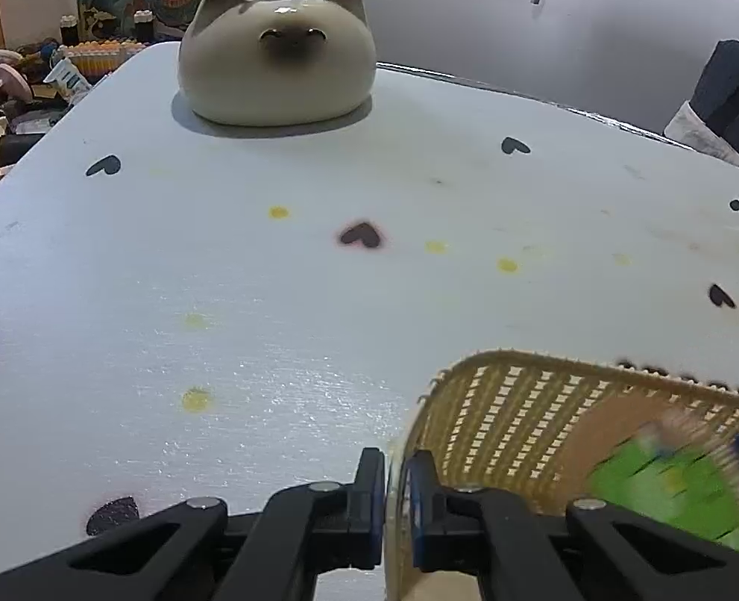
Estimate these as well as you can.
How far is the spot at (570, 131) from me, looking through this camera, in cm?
Roughly 53.4 centimeters from the viewpoint.
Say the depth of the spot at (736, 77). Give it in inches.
Looks like 26.0 inches.
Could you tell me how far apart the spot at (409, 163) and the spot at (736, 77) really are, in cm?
60.4 centimeters
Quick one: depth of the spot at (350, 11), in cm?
I'd say 44.1 centimeters.
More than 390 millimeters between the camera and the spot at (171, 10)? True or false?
true
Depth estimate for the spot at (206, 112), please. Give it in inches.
Around 18.0 inches.
